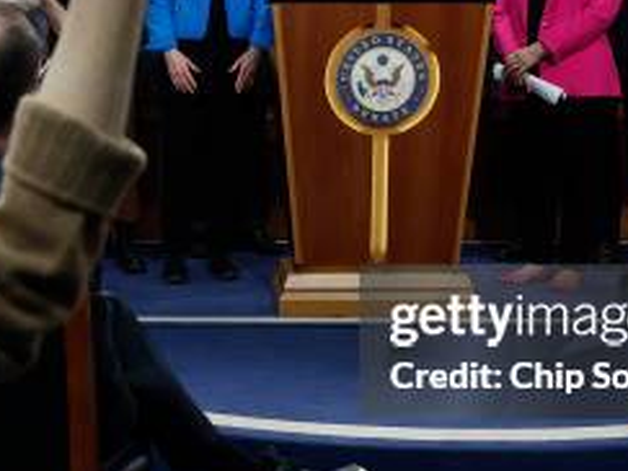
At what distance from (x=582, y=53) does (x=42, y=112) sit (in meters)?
3.81

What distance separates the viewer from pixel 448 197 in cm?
396

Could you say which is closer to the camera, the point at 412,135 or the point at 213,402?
the point at 213,402

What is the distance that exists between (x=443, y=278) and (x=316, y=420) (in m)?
1.04

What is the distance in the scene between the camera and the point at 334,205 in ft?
13.0

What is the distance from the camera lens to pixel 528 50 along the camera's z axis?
4.35 metres

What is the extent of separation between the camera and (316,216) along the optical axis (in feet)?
13.1

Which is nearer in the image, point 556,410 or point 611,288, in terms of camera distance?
point 556,410

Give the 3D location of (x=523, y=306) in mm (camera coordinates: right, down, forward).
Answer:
(574, 194, 4177)

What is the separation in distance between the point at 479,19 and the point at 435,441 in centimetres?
139

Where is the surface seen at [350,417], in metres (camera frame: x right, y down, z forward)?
(0.07, 0.37, 3.07)

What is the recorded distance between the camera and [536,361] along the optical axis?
3670 mm

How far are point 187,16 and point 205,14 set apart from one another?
57 millimetres

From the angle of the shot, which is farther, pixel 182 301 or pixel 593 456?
pixel 182 301

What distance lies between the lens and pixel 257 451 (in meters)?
2.48

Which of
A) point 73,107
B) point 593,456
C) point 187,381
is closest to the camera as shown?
point 73,107

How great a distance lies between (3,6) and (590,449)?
148cm

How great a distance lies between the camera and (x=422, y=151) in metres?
3.93

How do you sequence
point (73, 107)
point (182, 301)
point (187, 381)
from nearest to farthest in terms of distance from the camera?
point (73, 107)
point (187, 381)
point (182, 301)

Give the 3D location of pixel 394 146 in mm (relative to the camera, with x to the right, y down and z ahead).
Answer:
(208, -233, 3914)

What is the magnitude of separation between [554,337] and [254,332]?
77 cm

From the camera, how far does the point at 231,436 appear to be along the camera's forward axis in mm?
2988

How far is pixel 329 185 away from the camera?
3948mm
